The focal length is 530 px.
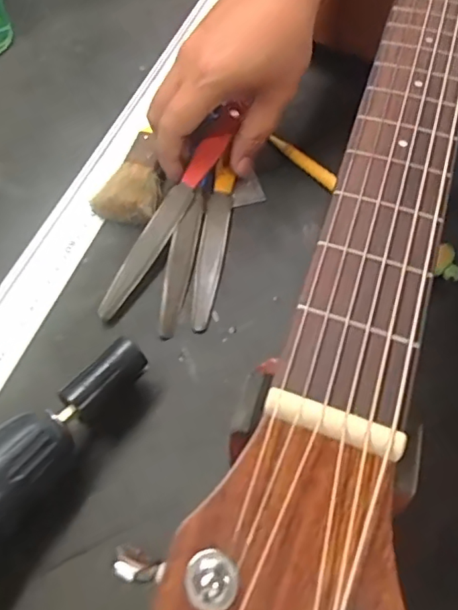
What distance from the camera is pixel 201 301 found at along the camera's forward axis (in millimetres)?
318

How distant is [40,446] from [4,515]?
2.8cm

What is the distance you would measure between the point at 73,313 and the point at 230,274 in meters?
0.097

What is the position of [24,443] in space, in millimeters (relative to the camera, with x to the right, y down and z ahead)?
(-88, 58, 235)

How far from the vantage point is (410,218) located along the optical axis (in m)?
0.212

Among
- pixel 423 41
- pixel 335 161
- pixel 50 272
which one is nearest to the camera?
pixel 423 41

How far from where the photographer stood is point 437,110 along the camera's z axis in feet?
0.807

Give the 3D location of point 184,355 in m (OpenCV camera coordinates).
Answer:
(-0.025, 0.026, 0.300)

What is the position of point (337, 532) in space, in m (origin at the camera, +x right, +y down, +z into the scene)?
(0.031, 0.064, 0.165)

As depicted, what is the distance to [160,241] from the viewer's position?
326 mm

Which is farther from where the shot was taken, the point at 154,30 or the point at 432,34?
the point at 154,30

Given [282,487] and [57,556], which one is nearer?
[282,487]

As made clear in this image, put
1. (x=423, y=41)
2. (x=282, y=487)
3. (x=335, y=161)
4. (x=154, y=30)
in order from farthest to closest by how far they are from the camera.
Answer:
(x=154, y=30), (x=335, y=161), (x=423, y=41), (x=282, y=487)

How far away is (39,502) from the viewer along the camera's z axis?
24.0cm

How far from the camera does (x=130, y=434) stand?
280mm

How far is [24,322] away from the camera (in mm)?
308

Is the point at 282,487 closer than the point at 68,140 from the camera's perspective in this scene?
Yes

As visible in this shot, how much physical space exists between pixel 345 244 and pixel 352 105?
0.246 metres

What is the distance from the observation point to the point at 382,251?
0.202m

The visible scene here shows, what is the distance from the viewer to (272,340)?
0.305m

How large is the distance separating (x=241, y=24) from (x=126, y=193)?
12.6 cm

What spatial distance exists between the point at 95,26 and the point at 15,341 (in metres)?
0.330

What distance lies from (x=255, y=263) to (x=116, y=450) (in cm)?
13.7
